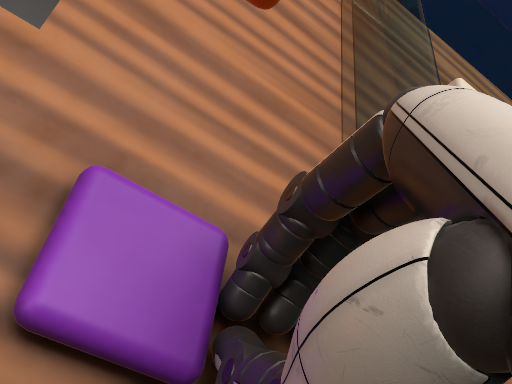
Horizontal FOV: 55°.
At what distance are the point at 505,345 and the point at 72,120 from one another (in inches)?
8.47

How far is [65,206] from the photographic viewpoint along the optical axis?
0.20 metres

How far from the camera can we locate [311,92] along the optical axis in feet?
1.30

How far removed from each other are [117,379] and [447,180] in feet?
0.49

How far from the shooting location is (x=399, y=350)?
0.10 metres

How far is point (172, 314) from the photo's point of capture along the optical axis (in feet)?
0.67

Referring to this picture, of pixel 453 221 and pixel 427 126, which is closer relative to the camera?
pixel 453 221

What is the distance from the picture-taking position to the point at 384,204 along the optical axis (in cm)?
20.8

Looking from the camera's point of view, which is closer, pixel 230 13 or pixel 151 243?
pixel 151 243

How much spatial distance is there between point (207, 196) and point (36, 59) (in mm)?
112

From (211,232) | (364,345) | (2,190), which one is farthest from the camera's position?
(211,232)

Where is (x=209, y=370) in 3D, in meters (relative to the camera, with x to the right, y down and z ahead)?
(-0.021, 0.081, 0.222)

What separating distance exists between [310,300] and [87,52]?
21.0 centimetres

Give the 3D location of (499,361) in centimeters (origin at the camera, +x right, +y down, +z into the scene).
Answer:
(4.7, 3.3, 9.4)

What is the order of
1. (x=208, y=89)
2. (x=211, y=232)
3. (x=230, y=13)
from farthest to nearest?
1. (x=230, y=13)
2. (x=208, y=89)
3. (x=211, y=232)

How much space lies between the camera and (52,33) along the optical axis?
0.26 m

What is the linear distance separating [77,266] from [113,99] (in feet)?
0.36

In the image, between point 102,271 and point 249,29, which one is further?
point 249,29

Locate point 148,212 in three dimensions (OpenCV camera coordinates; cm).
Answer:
(-4.9, 0.9, 22.1)

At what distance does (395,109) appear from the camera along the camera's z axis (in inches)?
6.21

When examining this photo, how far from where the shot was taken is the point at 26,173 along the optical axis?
0.21m

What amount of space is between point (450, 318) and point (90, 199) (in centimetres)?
15.7

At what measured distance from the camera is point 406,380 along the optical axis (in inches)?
4.01
